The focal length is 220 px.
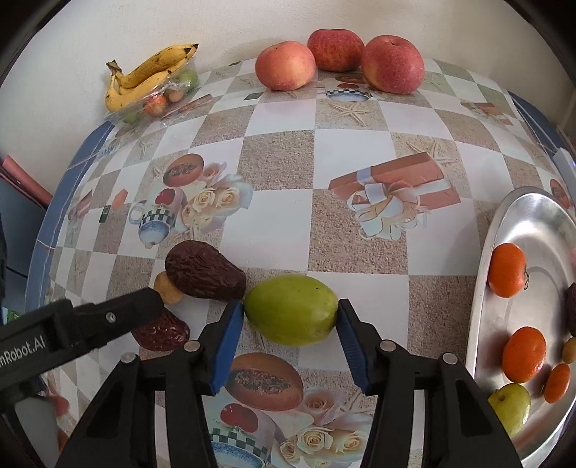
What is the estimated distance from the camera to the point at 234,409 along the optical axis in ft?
0.378

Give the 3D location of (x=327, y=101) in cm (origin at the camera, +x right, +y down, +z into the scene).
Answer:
(4.2, -15.2, 19.2)

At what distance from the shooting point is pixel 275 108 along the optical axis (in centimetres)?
20.1

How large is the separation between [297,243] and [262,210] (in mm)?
38

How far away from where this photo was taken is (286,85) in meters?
0.206

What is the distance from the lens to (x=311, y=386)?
11.4cm

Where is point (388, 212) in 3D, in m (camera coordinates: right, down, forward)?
(0.070, -0.024, 0.141)

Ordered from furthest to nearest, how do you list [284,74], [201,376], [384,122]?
[284,74] > [384,122] > [201,376]

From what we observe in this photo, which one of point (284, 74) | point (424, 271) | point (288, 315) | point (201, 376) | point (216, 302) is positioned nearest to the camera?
point (201, 376)

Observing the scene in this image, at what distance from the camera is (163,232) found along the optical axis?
0.585 feet

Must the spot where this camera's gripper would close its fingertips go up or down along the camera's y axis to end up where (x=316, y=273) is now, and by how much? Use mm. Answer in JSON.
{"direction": "up", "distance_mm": 20}

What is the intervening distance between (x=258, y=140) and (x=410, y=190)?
13.8 cm

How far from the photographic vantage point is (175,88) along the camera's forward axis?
246 mm

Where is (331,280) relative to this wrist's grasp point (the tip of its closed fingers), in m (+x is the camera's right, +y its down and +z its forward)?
(0.027, -0.016, 0.006)

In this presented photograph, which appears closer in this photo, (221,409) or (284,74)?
(221,409)

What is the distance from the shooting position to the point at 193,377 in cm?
6.1

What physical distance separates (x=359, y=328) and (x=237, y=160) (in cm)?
16.7

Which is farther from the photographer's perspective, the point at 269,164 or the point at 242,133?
the point at 242,133

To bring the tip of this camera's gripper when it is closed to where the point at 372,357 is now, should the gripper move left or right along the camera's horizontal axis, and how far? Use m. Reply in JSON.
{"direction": "right", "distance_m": 0.031}

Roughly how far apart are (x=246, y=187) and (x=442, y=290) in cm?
16.5

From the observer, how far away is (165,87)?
0.229 meters

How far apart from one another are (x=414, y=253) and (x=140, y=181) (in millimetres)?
285

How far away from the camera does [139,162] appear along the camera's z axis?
0.749 feet

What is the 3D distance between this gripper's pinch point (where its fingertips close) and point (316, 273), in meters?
0.028

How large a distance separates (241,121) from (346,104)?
111 millimetres

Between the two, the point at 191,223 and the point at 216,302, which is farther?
the point at 191,223

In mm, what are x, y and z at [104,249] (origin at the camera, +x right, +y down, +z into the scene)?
(-213, 2, 193)
